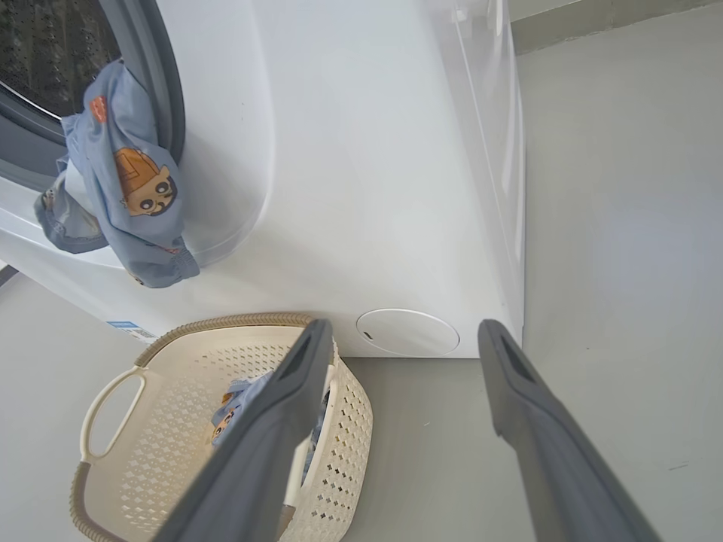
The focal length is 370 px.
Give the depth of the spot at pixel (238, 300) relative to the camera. about 16.0 inches
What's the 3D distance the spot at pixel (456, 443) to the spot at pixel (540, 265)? about 9.4 inches
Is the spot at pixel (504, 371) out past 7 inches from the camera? no
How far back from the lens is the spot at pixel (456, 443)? about 14.7 inches
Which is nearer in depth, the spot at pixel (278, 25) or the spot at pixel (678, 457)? the spot at pixel (278, 25)
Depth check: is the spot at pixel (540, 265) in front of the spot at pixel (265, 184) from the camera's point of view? no
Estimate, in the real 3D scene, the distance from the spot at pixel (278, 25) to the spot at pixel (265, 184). about 4.3 inches
